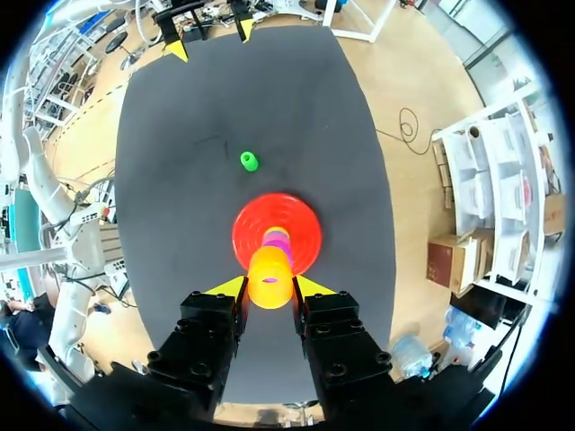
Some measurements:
Input: So how far away from us is the surface at 263,152 in this picture in centimetres? Write numbers in words.
Output: Thirty-seven centimetres.
Input: Determine the distance from the surface at 369,215 to the surface at 263,152. [centimetres] Write numbers in words.
Output: Twenty-five centimetres.
Input: What's the distance from my viewpoint to the surface at 140,308 in centimetres? Write numbers in words.
Output: Thirty-nine centimetres.
Input: How far is the surface at 206,129 located from the surface at 185,259 in centimetres? Write numbers in words.
Output: Thirty centimetres.
Input: Guess how far the surface at 185,259 is from the lens. [centimetres] Write numbers in words.
Output: Thirty-eight centimetres.
Input: In this picture, how far from the camera is the surface at 206,129 in centimetres? Write numbers in words.
Output: Thirty-eight centimetres.
Input: How far is the surface at 140,308 from the surface at 212,275 in centimetres? Write numbers in words.
Output: Thirty centimetres.
